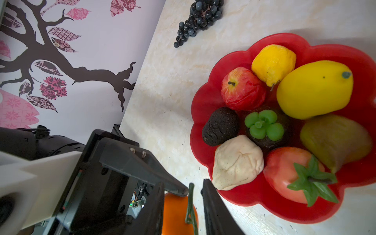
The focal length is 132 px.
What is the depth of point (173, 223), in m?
0.100
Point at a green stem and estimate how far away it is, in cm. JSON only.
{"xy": [190, 203], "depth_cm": 10.9}
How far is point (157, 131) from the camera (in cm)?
44.7
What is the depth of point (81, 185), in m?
0.113
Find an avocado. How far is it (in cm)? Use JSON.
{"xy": [221, 126], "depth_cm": 22.5}
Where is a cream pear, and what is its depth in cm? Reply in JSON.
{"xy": [238, 162], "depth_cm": 19.1}
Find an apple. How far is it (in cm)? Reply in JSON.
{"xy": [243, 88], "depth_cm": 21.0}
